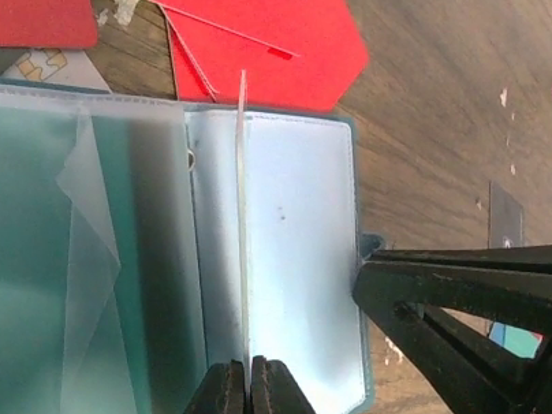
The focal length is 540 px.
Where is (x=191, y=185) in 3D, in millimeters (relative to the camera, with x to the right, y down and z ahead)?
(-21, -5, 131)

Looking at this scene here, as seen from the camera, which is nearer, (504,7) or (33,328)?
(33,328)

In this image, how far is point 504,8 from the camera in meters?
0.359

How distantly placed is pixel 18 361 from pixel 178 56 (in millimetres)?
86

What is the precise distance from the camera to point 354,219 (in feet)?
0.598

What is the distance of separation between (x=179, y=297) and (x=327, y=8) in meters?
0.124

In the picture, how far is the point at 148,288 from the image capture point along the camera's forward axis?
120mm

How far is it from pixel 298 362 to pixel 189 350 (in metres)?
0.041

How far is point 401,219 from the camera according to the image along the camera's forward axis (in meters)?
0.229

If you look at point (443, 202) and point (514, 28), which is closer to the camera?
point (443, 202)

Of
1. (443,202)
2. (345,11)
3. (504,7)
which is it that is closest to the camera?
(345,11)

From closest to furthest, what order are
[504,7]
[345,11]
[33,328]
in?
1. [33,328]
2. [345,11]
3. [504,7]

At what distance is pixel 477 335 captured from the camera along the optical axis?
186 mm

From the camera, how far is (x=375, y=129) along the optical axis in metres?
0.220

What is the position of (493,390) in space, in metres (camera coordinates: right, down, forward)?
(0.066, 0.056, 0.167)

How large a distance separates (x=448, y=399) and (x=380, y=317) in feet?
0.102

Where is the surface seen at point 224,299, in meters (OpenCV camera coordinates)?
(-0.013, 0.023, 0.136)

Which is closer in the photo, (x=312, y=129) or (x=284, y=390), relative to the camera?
(x=284, y=390)

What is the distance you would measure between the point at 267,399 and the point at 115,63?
90 mm

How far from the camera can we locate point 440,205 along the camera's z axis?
25.9 centimetres

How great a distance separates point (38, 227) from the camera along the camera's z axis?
0.101 meters

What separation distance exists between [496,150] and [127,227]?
266 millimetres

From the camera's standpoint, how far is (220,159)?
137 millimetres
